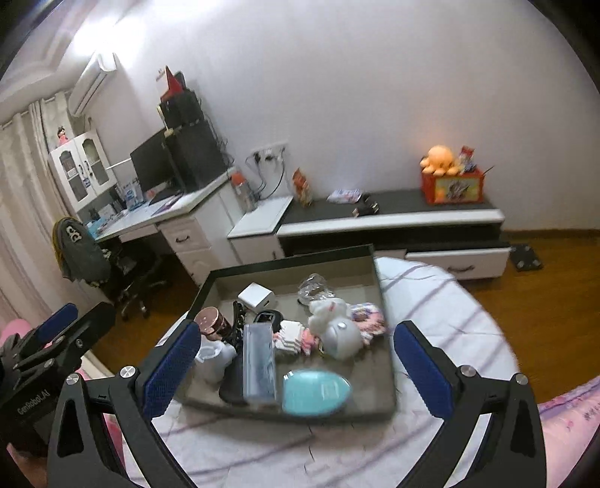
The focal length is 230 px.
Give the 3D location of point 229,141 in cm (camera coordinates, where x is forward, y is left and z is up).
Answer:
(129.5, 42.2, 73.5)

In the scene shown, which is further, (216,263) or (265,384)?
(216,263)

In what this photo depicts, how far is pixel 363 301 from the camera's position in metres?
0.32

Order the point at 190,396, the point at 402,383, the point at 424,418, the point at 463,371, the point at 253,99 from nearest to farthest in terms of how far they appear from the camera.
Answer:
the point at 463,371, the point at 424,418, the point at 402,383, the point at 190,396, the point at 253,99

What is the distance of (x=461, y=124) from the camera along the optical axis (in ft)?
2.80

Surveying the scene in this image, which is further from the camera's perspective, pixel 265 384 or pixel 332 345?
pixel 332 345

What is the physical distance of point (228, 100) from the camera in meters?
1.11

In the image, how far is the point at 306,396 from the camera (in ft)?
0.66

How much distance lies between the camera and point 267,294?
0.35m

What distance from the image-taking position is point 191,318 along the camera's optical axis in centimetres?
32.2

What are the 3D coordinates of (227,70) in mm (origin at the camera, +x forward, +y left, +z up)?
(981, 400, 1089)

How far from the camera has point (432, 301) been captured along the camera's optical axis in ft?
0.89

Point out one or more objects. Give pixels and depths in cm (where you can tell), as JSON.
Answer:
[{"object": "white charger cube", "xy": [256, 295], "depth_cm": 35.8}, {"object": "copper-lidded jar", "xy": [211, 319], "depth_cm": 30.0}, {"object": "clear plastic case", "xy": [258, 360]}, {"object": "white plush toy", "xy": [330, 315], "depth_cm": 24.0}, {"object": "dark shallow box", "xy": [367, 389], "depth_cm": 21.7}, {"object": "round table", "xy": [450, 319], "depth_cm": 24.1}]

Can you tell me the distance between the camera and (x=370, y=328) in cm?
25.2

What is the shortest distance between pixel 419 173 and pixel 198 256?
1.34 meters

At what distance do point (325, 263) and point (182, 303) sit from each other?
1.62 meters

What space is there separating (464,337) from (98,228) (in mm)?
2517

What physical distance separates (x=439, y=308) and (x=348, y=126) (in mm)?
1129
